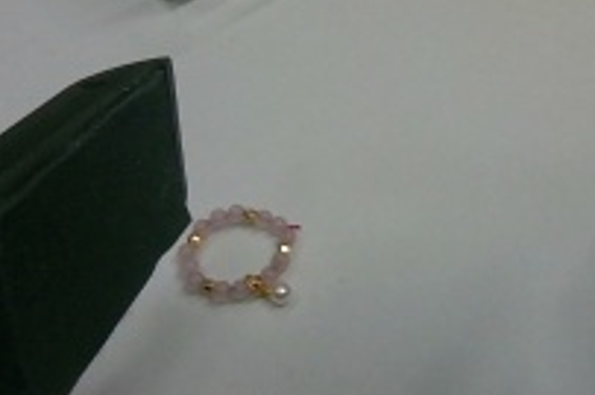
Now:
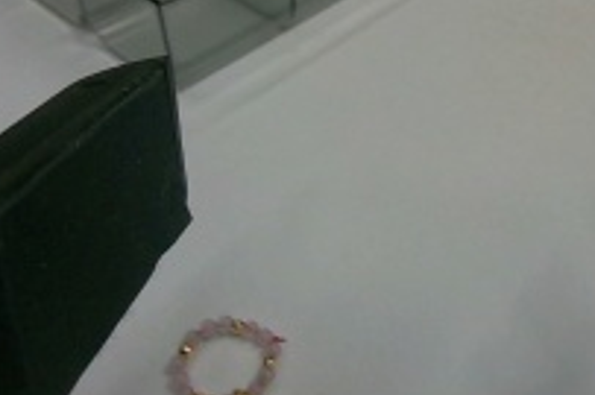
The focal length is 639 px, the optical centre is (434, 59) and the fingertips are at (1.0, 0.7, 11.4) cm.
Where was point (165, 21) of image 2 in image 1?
out of view
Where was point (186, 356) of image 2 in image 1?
[195, 245]
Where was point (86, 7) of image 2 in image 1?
out of view
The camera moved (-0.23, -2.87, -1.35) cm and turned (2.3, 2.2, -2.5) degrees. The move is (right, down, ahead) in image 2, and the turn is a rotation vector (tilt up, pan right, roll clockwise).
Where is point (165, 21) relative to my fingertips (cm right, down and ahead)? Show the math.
In image 1: out of view, so can't triangulate
Depth by eye ≈ 22.8 cm
Right of the camera = (x − centre x) × depth / focal length = (165 − 434) × 22.8 / 639 = -9.6 cm
Down from the camera = (y − centre y) × depth / focal length = (21 − 59) × 22.8 / 639 = -1.4 cm
Offset = (right, down, depth) − fingertips = (-9.6, -1.4, 22.8) − (1.0, 0.7, 11.4) = (-10.6, -2.1, 11.4) cm
Between the fingers? no
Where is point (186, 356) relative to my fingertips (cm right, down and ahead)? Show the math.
In image 1: (195, 245)
Lens distortion: small
Corrected for the turn = (195, 245) rotated by (-2.3, -2.2, 2.5) degrees = (155, 265)
Disparity in y = 265 − 356 = -91 px
Pixels from centre = 265 − 59 = 206 px
Depth = (focal length × move down − pixels from centre × move ahead) / disparity = (639 × (-2.87) − 206 × (-1.35)) / (-91) = (-1833.93 − (-278.1)) / (-91) = -1555.83 / (-91) = 17.1 cm
Right of the camera = (x − centre x) × depth / focal length = (186 − 434) × 17.1 / 639 = -6.6 cm
Down from the camera = (y − centre y) × depth / focal length = (356 − 59) × 17.1 / 639 = 7.9 cm
Offset = (right, down, depth) − fingertips = (-6.6, 7.9, 17.1) − (1.0, 0.7, 11.4) = (-7.6, 7.2, 5.7) cm
Between the fingers? no
